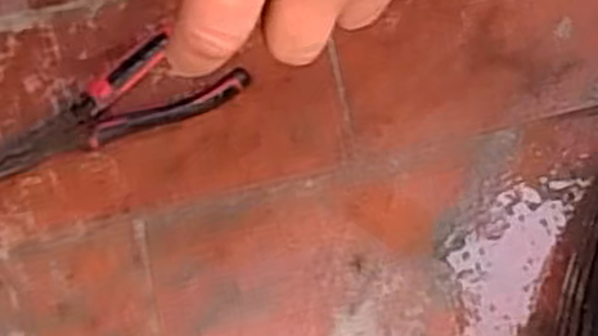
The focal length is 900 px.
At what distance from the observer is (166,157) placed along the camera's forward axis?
59.6 cm

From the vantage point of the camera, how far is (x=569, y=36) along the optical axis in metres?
0.58

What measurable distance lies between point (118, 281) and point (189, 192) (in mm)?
67

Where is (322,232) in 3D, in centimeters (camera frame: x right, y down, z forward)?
(1.5, 4.0, 57.0)

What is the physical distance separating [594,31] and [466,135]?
0.11 m

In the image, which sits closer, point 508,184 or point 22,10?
point 508,184

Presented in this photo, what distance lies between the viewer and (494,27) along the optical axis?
1.927ft

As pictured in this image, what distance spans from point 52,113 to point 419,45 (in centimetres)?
24.1

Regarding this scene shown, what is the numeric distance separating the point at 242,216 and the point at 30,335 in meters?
0.14

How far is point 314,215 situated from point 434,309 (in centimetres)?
9.4

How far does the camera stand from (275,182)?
0.58 metres

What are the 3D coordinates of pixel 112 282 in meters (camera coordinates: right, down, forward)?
(-0.111, 0.069, 0.585)

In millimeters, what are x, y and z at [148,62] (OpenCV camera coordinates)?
(-94, -68, 597)

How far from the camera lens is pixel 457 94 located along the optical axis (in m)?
0.58

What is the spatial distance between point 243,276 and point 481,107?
18.3 cm

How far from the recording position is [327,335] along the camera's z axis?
1.816 ft

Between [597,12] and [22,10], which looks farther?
[22,10]

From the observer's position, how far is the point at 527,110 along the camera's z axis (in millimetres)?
571

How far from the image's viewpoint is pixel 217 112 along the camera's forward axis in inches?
23.55

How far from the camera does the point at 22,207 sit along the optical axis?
0.60m
